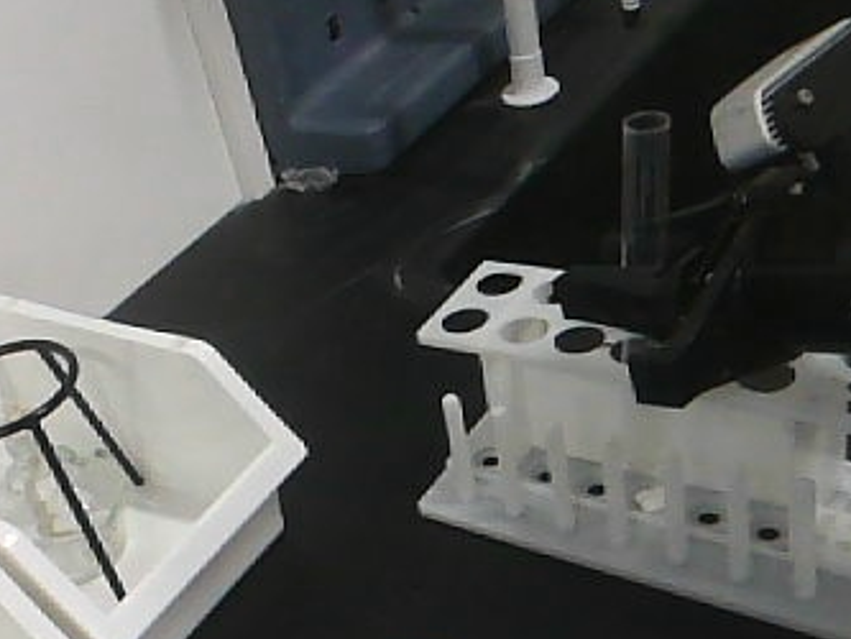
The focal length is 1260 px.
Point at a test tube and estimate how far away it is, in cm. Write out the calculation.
Position in the image: (647, 131)
Edges: (646, 111), (646, 267)
Span in the image = 267 - 111 = 156 px
Actual span: about 6.2 cm
Depth = focal length * actual span / span in the image = 1260 * 6.2 / 156 = 50.1 cm
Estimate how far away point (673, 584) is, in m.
0.58
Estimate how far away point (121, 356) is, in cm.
67.3
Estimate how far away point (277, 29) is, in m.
0.94
